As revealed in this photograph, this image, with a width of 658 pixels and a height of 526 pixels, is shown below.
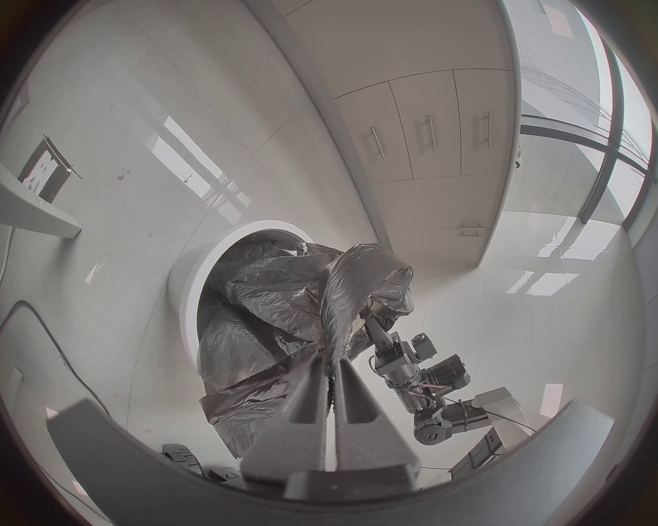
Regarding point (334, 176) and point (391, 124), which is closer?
point (391, 124)

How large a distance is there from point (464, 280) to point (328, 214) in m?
1.106

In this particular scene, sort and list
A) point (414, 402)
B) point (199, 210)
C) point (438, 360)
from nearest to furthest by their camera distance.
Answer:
point (414, 402) → point (199, 210) → point (438, 360)

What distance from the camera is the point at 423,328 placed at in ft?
3.627

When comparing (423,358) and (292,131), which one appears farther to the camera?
(292,131)

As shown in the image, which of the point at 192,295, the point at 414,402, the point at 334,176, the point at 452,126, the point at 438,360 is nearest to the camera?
the point at 192,295

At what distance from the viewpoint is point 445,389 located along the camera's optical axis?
222 mm

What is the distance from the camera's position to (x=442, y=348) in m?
0.975

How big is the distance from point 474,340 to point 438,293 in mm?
416

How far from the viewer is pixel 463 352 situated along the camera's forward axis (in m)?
0.898

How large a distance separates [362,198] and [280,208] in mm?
680

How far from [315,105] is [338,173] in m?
0.337

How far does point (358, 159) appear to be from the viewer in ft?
2.689

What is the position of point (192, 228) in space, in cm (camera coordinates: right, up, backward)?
(-28.9, 7.5, -31.8)

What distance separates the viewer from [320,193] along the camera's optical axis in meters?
0.703

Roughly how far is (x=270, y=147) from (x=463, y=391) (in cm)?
155.8

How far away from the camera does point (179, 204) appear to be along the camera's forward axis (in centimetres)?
28.8

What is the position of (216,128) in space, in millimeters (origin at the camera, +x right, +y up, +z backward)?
(-274, 330, -323)

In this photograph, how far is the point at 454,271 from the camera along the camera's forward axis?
1170 millimetres

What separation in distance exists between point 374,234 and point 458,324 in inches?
34.64

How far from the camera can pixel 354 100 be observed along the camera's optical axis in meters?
0.522

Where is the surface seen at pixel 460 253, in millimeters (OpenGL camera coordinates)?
(939, 68, -1084)

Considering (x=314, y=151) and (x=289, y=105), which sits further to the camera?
(x=314, y=151)
